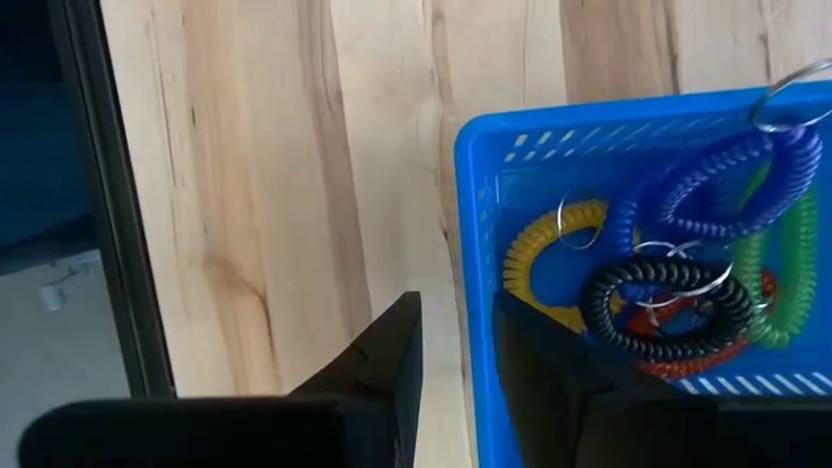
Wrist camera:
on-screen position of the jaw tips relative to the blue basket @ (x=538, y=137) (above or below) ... below
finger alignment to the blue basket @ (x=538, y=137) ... right: 0.9 in and up: 1.6 in
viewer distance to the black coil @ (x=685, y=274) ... 5.4 in
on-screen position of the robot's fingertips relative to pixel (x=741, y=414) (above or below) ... above
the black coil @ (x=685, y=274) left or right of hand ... right
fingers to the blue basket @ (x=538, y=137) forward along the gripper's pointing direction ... 1.2 in
